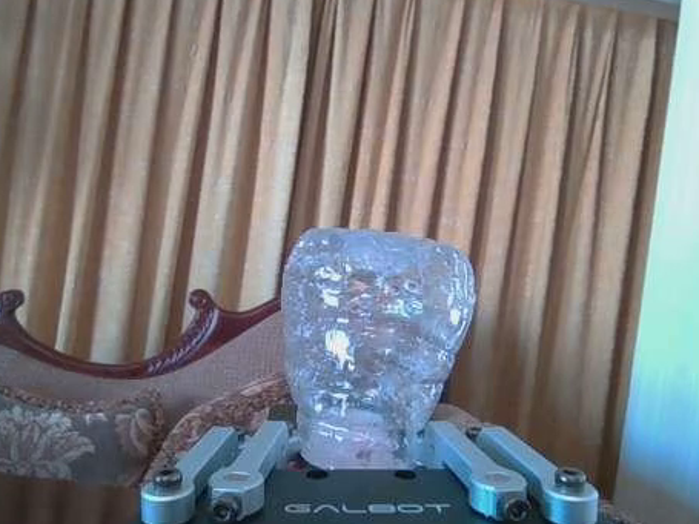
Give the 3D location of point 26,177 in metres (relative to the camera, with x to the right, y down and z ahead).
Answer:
(-1.233, -0.324, 2.239)

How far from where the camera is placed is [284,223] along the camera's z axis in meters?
2.34

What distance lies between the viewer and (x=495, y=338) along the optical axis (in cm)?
254.9

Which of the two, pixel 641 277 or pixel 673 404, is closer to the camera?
pixel 673 404

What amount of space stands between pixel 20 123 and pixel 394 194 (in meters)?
1.48

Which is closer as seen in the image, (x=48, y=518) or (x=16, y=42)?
(x=48, y=518)

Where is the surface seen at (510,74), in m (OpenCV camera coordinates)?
(0.674, -0.784, 2.573)

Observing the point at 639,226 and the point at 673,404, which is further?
the point at 639,226

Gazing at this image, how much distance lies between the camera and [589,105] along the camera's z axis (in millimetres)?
2626

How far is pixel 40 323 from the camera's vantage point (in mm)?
2228

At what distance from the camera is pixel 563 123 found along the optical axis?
2.60 meters

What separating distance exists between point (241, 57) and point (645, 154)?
1.74 meters

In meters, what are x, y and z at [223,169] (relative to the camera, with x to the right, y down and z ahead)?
(-0.492, -0.359, 2.340)

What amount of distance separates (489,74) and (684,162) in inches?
33.27

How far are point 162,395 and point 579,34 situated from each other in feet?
7.33

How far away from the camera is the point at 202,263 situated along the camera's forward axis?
7.640 ft

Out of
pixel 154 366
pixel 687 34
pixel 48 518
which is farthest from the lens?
pixel 687 34

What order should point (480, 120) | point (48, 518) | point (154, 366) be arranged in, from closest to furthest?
point (48, 518)
point (154, 366)
point (480, 120)

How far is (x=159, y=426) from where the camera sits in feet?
5.22

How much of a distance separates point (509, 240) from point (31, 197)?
1918 millimetres

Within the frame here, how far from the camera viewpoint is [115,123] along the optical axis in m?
2.29

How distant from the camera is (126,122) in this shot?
2296 millimetres

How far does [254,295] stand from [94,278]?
626 millimetres
